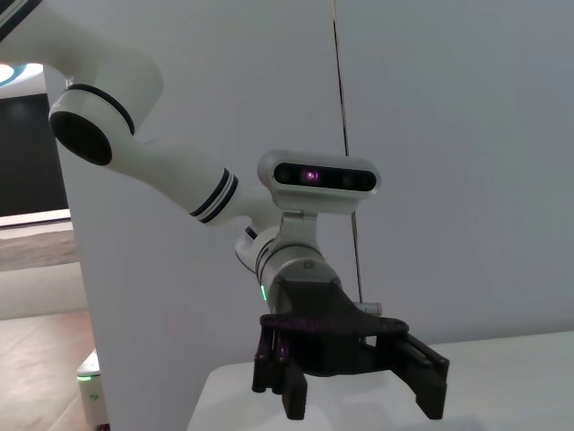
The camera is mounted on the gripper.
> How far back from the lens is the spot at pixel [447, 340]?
It's roughly 76 cm from the lens.
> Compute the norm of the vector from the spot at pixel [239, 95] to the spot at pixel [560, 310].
Straight line: 52 cm.
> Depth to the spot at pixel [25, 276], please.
Somewhere near 462 cm.
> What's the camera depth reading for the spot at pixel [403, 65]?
The depth is 70 cm.
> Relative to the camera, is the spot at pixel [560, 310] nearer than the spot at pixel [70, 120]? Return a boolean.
False
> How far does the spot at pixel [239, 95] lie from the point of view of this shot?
72 cm from the camera.
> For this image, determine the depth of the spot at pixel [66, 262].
470 cm.
